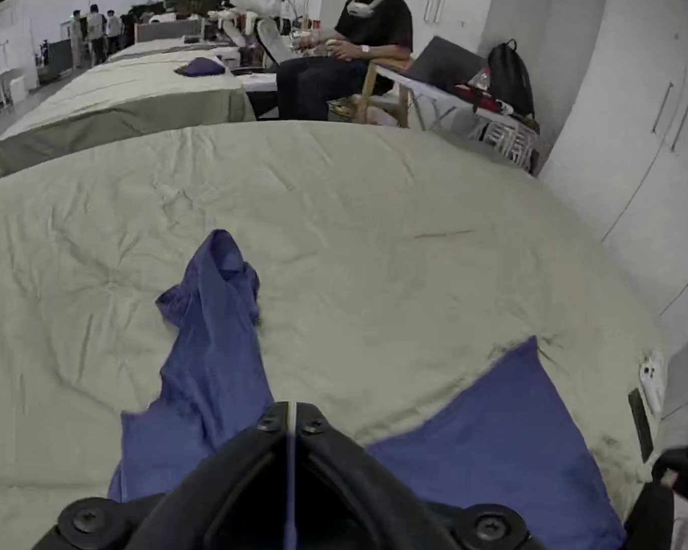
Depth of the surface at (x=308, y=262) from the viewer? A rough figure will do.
About 38 centimeters.
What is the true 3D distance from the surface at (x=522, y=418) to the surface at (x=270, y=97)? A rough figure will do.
About 205 centimeters apart.
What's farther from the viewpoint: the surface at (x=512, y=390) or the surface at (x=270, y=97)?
Looks like the surface at (x=270, y=97).
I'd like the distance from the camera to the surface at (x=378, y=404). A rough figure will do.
Close to 27 centimeters.
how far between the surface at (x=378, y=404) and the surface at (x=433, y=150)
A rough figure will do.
I get 77 centimeters.
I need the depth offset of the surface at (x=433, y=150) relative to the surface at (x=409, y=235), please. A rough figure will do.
The surface at (x=433, y=150) sits 33 centimeters further back.
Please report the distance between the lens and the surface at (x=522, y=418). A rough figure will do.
I'd say 30 centimeters.
